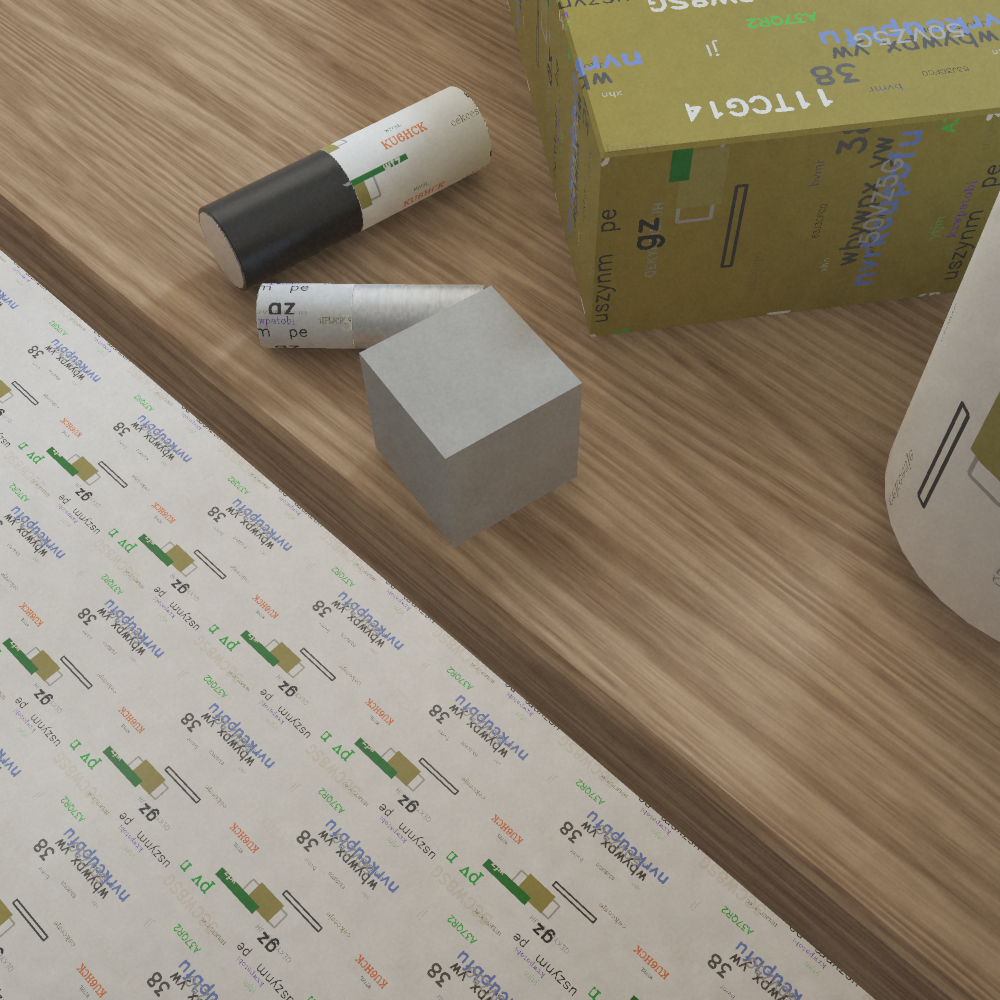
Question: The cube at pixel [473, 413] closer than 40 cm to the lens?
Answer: Yep.

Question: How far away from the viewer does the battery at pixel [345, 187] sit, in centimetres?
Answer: 27.8

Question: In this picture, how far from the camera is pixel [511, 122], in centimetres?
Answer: 31.7

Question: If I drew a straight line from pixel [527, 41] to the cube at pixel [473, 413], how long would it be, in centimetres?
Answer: 13.7

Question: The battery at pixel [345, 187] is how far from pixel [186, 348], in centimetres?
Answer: 5.2

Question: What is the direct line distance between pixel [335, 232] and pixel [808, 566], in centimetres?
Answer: 13.2

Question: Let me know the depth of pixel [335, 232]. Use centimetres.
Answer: 28.2

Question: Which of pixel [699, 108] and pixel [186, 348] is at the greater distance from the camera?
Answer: pixel [186, 348]

